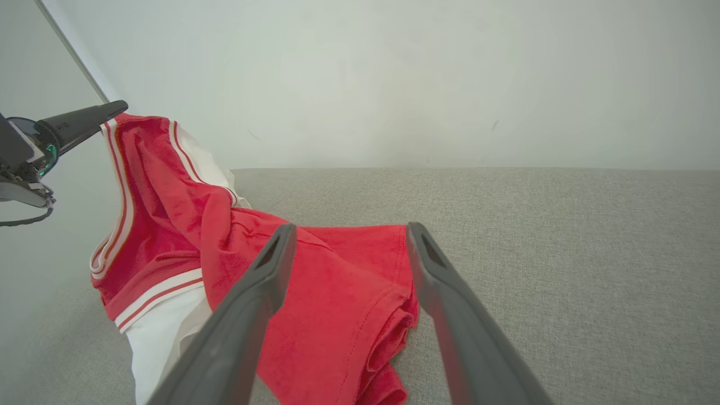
Prompt: Depth-wise, how much farther is point (420, 62) than point (407, 199), in cm? Leave out the unit.
Response: 11.6

Prompt: Which one's further back, point (224, 244) or the hem at (388, 315)?
Response: point (224, 244)

Prompt: does the camera sit more than 40 cm from point (97, 70)
Reply YES or NO.
Response: YES

Prompt: how far the hem at (388, 315) from point (404, 51)
(in cm) Leave out the unit.
Response: 41.3

Prompt: Camera distance of point (271, 106), in cm? Leave out the unit.
Response: 61.6

Prompt: Distance from point (97, 70) to point (271, 106), in cm? Leave out the unit.
Response: 63.0

Prompt: Between point (608, 299) and point (404, 51), which is nearer the lens?
Response: point (608, 299)

